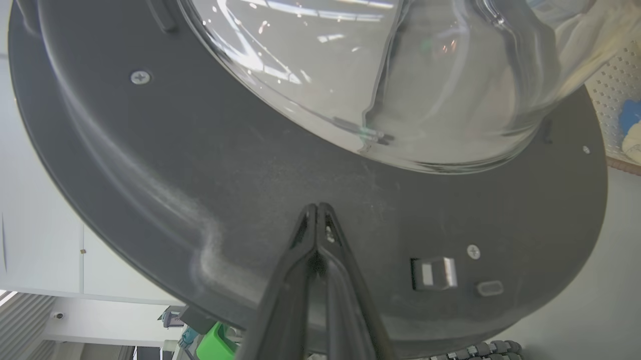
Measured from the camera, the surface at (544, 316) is 42.7 centimetres away.
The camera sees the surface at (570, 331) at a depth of 38.5 centimetres.
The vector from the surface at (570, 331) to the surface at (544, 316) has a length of 4.4 centimetres.
